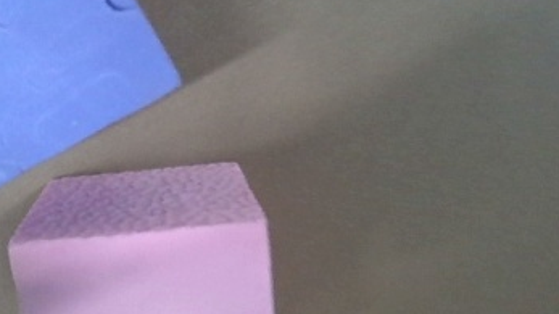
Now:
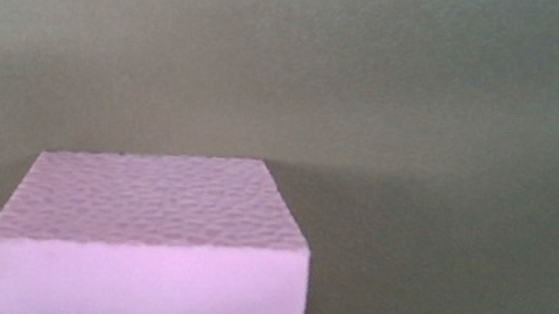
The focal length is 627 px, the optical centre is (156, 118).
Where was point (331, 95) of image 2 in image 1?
out of view
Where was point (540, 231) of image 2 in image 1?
out of view
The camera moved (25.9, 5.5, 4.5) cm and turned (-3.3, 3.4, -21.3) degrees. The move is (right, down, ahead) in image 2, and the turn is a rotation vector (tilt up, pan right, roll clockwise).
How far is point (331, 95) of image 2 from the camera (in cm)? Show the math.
Match in image 1: out of view, so can't triangulate
Depth ≈ 16.4 cm
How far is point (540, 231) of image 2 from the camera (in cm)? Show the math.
Match in image 1: out of view, so can't triangulate
Depth ≈ 17.2 cm
